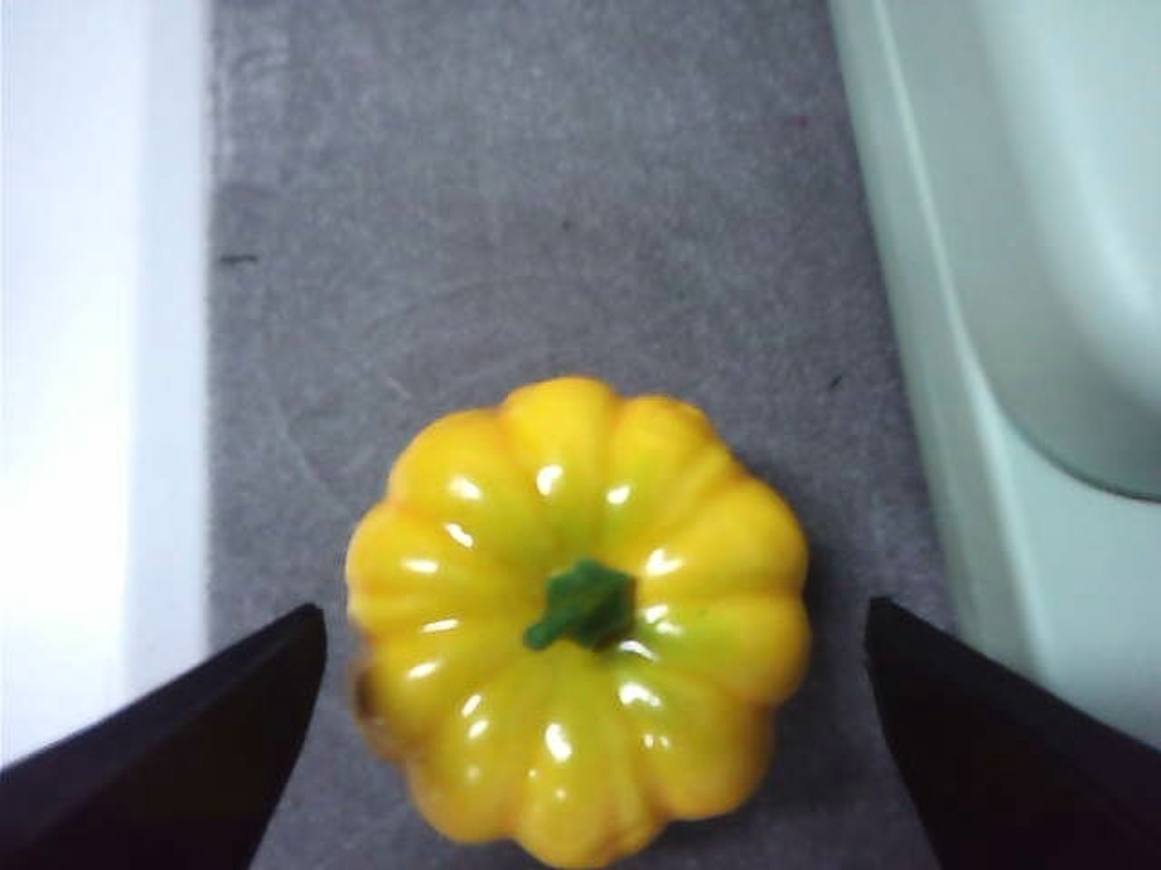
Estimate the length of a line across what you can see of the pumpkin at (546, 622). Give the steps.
Real size ~ 6.9 cm
Edge pixels: (357, 627), (807, 617)
Apparent size = sqrt((807 - 357)**2 + (627 - 617)**2) = 450 px
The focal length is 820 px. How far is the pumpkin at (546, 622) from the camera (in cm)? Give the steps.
Depth = focal length * real size / apparent size = 820 * 6.9 / 450 = 12.6 cm
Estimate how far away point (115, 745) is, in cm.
8.3
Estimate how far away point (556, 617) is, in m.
0.117
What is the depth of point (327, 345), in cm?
19.2
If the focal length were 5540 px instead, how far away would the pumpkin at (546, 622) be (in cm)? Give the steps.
Depth = focal length * real size / apparent size = 5540 * 6.9 / 450 = 84.9 cm
